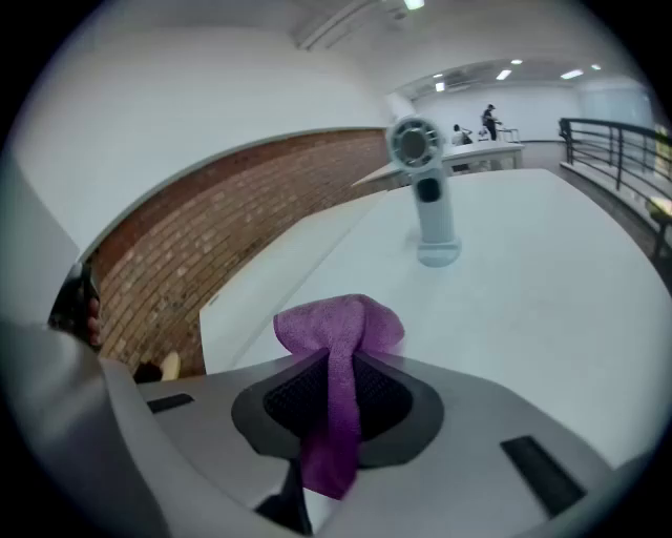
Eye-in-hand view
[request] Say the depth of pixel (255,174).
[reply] Maybe 40.3 inches.
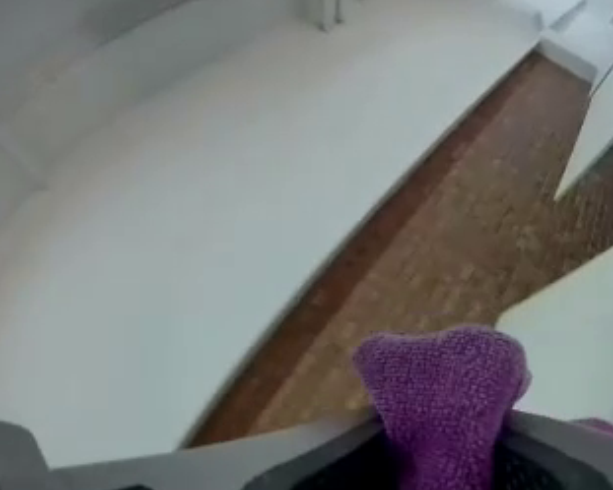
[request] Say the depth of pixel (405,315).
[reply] Maybe 45.7 inches.
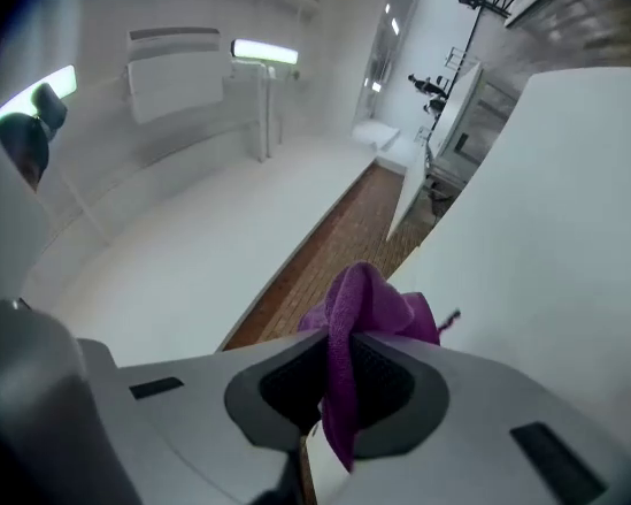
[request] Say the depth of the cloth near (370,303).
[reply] Maybe 4.1 inches.
